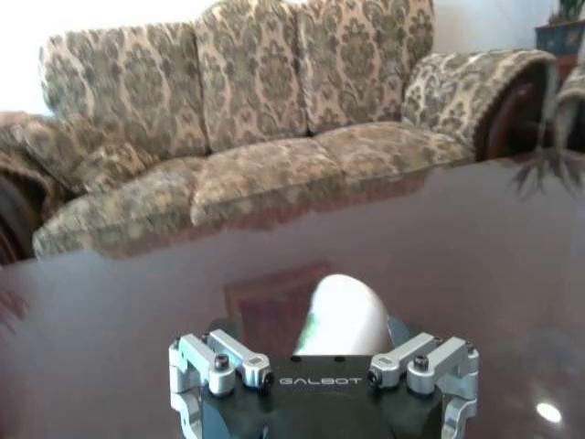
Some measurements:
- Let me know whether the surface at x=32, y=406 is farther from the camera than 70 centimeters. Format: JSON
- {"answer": false}
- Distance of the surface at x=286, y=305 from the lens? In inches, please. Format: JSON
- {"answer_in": 17.8}
